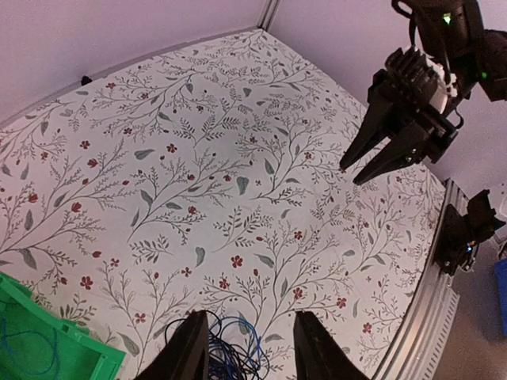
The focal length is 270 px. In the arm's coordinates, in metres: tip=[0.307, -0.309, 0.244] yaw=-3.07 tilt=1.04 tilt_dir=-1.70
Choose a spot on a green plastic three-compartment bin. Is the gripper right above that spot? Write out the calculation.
Green plastic three-compartment bin: pixel (85, 359)
Going straight down, the gripper lands at: (190, 331)
Offset right in the picture ≈ -0.123 m
Offset up in the picture ≈ -0.053 m
Picture right, in the arm's axes = (cos(yaw), sin(yaw)) = (cos(-3.07), sin(-3.07)) = (-0.997, -0.072)
Picture up, in the arm's axes = (-sin(yaw), cos(yaw)) = (0.072, -0.997)
Move = offset right × picture right + offset up × picture up = -0.123 × (-0.997, -0.072) + (-0.053) × (0.072, -0.997) = (0.119, 0.062) m
Target = tip + move = (0.307, -0.309) + (0.119, 0.062) = (0.426, -0.247) m
Distance to move = √(0.119² + 0.062²) = 0.134 m
Lined up (within 0.02 m)? 0.134 ≥ 0.02, so no
